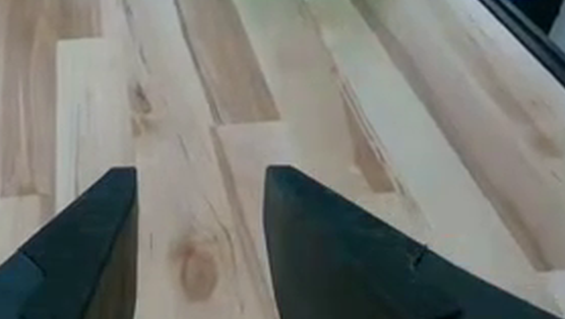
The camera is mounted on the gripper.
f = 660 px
the spot at (387, 183) distance from lens: 37.0 centimeters
viewer distance to the spot at (78, 112): 38.1 centimeters
Distance (the spot at (78, 112), the spot at (352, 68)): 18.0 centimeters
camera depth of the spot at (427, 82): 44.0 centimeters
direct distance the spot at (427, 82)–the spot at (100, 151): 21.2 centimeters
